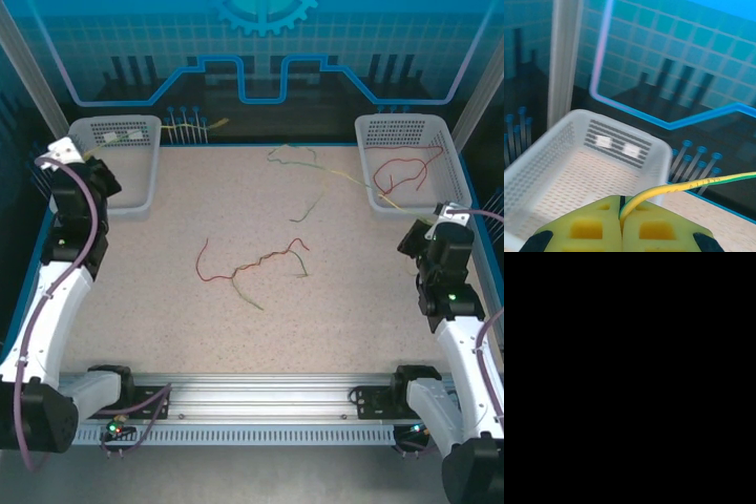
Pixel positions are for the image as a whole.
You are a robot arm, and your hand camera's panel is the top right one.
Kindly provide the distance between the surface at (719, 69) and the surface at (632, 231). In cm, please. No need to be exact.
They're about 43 cm apart.
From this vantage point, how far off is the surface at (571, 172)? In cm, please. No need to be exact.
It's about 52 cm away.
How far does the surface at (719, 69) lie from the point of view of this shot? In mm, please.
Its depth is about 430 mm.
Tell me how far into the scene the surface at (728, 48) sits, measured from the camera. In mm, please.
407 mm from the camera.
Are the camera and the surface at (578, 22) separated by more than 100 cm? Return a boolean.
False
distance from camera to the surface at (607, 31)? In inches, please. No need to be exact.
The surface at (607, 31) sits about 18 in away.
